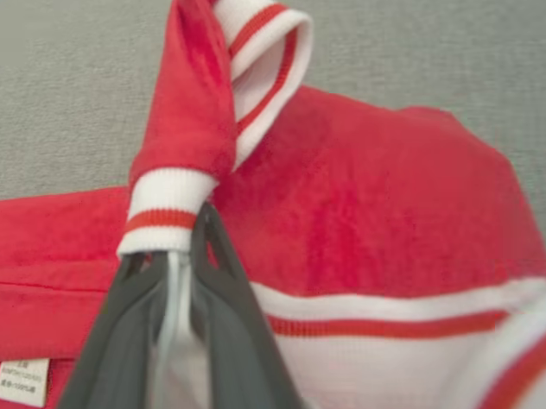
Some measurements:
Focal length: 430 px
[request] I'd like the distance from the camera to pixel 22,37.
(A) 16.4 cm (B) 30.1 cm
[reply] (B) 30.1 cm
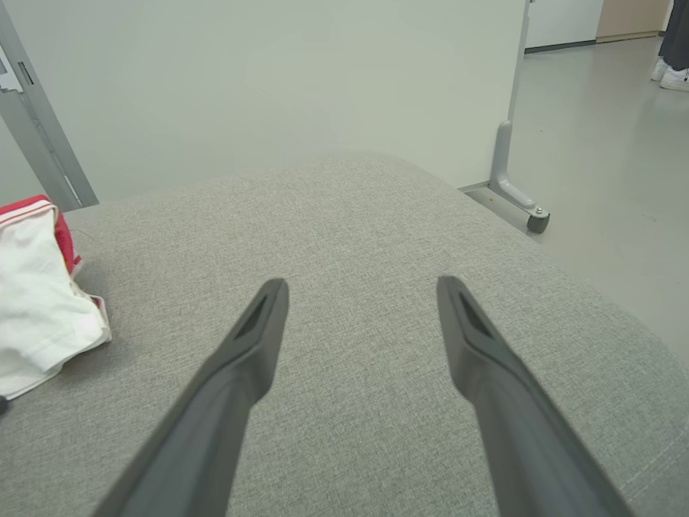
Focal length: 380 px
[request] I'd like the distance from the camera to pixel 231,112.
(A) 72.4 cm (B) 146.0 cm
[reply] (A) 72.4 cm
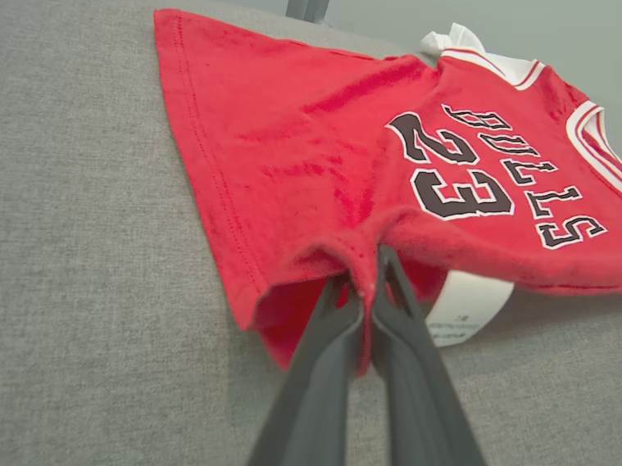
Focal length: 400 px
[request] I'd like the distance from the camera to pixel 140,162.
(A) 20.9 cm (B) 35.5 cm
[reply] (A) 20.9 cm
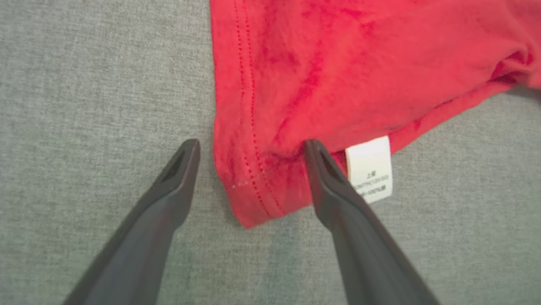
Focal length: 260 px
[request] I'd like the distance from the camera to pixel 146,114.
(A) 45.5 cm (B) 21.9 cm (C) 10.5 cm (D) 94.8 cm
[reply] (C) 10.5 cm
